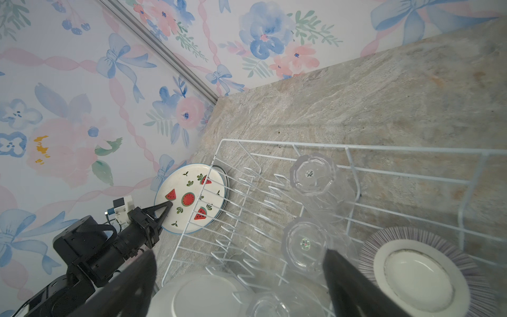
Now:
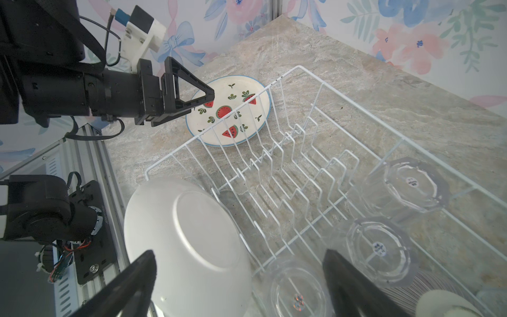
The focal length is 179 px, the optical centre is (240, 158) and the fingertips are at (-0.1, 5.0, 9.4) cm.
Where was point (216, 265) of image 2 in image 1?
out of view
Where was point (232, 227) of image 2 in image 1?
[232, 289]
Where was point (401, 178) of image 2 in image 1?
[302, 175]
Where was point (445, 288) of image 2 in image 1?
[390, 239]
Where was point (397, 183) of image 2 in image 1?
[302, 181]
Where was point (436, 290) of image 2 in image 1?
[382, 247]
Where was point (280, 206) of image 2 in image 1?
[271, 243]
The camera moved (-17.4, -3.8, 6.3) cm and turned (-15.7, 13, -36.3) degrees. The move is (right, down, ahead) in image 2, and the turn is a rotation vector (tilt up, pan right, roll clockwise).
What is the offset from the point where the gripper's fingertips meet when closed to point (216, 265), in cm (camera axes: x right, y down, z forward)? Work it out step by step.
Match in image 1: out of view, so can't triangulate
Estimated depth ≈ 19.6 cm
Right of the camera ≈ -2.6 cm
Down from the camera ≈ 11.0 cm
Offset = (right, down, depth) - fingertips = (-2.6, 11.0, 19.6) - (-0.1, 5.0, 9.4) = (-2.5, 6.0, 10.2) cm
Would the fingertips close on that exact spot? no
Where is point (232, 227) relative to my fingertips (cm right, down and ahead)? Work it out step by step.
Match in image 1: (232, 289)
Lens distortion: small
Without the rotation = (232, 289) rotated by (15.7, -13, 36.3) degrees = (138, 195)
Disparity in x = 138 - 232 = -94 px
Pixels from centre = 138 - 240 = -102 px
Depth = (focal length · move right - pixels from centre · move ahead) / disparity = (179 · (-17.4) - (-102) · 6.3) / (-94) = (-3114.6 - (-642.6)) / (-94) = -2472 / (-94) = 26.3 cm
Right of the camera ≈ -1.1 cm
Down from the camera ≈ 9.6 cm
Offset = (right, down, depth) - fingertips = (-1.1, 9.6, 26.3) - (-0.1, 5.0, 9.4) = (-1.0, 4.6, 16.9) cm
Would the fingertips close on that exact spot? no
